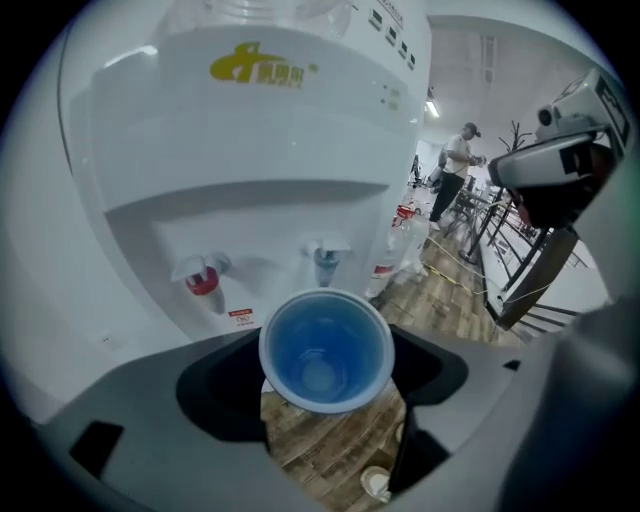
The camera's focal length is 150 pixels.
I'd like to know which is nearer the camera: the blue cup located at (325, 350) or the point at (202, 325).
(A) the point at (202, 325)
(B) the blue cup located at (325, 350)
B

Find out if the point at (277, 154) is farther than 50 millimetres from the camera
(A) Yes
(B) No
A

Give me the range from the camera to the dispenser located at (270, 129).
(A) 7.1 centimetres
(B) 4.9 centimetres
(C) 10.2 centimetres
A

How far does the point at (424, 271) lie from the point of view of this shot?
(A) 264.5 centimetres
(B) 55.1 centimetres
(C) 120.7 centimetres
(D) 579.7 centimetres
C

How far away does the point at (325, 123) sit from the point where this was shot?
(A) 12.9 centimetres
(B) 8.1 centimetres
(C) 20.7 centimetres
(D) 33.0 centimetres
B

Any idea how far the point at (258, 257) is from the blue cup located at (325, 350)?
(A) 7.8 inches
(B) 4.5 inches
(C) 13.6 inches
B

